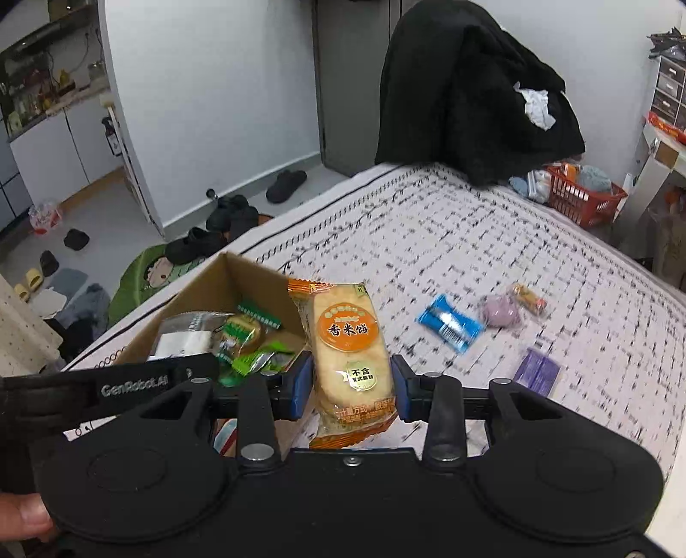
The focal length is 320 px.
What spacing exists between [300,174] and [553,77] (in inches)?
49.83

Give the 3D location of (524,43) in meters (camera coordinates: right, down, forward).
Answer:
(0.527, -0.735, 0.666)

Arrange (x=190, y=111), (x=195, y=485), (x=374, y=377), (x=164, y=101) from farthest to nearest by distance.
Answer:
(x=190, y=111) → (x=164, y=101) → (x=374, y=377) → (x=195, y=485)

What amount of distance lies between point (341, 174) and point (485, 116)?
1.21 m

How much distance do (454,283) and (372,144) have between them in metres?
1.18

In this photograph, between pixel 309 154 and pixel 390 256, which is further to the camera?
pixel 309 154

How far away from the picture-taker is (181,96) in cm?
99.2

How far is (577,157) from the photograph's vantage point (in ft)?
2.16

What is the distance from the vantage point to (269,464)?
53 millimetres

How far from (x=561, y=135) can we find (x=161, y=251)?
4.888 feet

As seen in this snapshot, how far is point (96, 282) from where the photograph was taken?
3.630ft

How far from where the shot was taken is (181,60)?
2.939 feet

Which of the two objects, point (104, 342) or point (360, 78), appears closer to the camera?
point (104, 342)

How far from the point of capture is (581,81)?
0.60 m

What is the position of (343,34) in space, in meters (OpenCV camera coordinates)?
(-0.041, -1.117, 1.116)

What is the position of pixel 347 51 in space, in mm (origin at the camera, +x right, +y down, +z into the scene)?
(-24, -1043, 1169)

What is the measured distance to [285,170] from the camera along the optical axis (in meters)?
1.54

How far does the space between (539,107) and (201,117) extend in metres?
1.24

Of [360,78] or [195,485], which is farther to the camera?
[360,78]

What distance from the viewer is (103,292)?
1.05m

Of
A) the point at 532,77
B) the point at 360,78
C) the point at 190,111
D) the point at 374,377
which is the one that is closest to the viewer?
the point at 374,377

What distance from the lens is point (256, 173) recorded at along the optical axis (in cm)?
146.9

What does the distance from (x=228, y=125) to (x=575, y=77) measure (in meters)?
1.35
